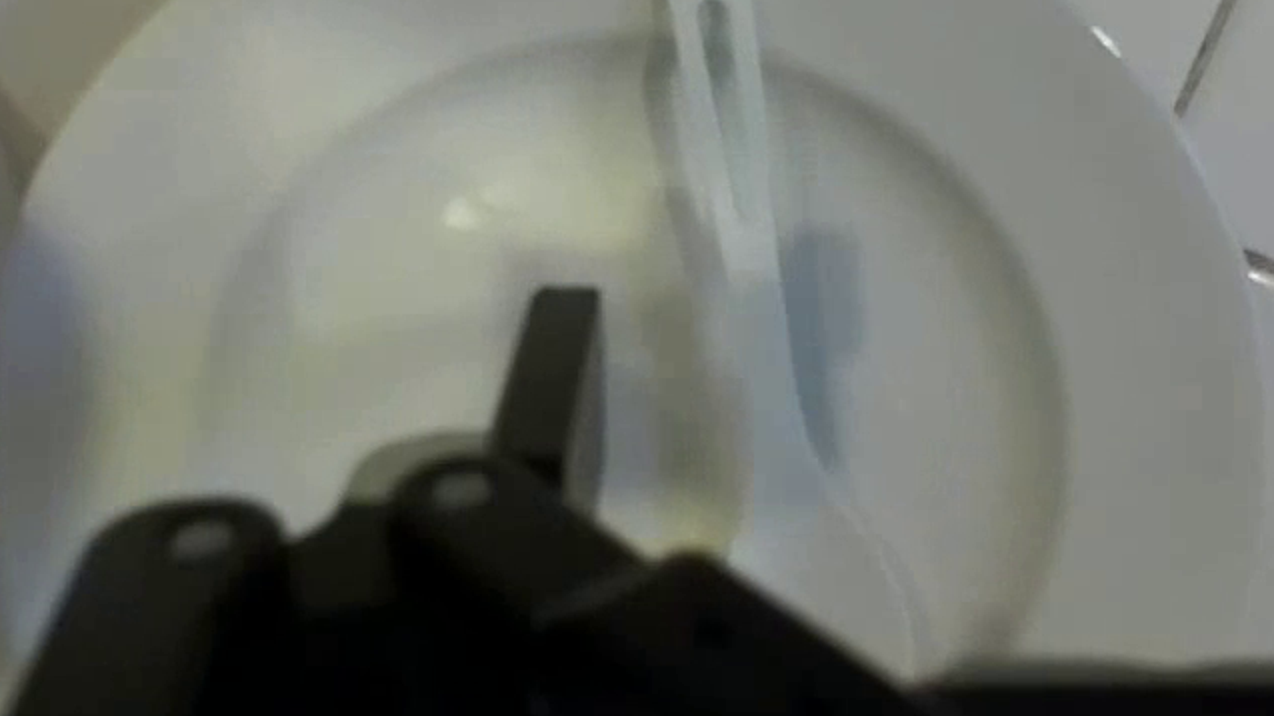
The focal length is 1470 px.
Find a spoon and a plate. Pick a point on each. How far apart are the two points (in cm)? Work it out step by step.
Spoon: at (807, 547), depth ≈ 24.8 cm
Plate: at (363, 153), depth ≈ 24.5 cm
Gap across the image ≈ 10.0 cm
Depth gap = 24.8 - 24.5 = 0.3 cm
Total distance = √(gap across the image² + depth gap²) = √(10.0² + 0.3²) = 10.0 cm
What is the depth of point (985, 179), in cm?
24.0
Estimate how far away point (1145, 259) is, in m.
0.240
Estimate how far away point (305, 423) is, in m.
0.255
